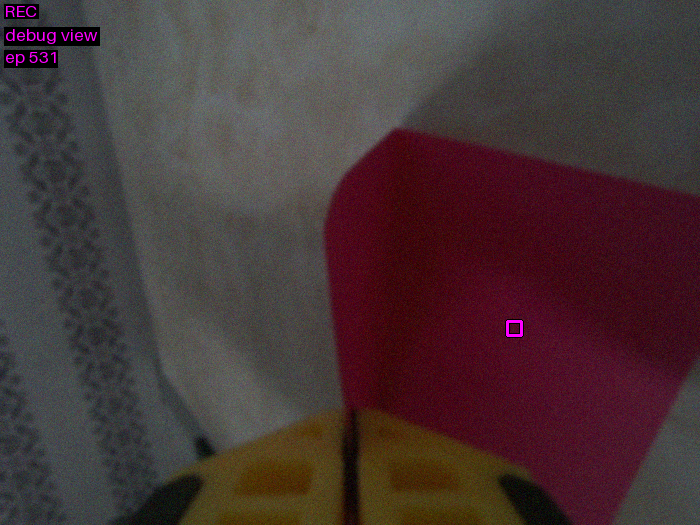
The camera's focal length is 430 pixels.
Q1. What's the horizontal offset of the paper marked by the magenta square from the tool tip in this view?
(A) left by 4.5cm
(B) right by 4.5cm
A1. B

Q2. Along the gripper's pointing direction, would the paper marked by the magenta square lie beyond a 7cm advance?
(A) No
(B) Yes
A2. A

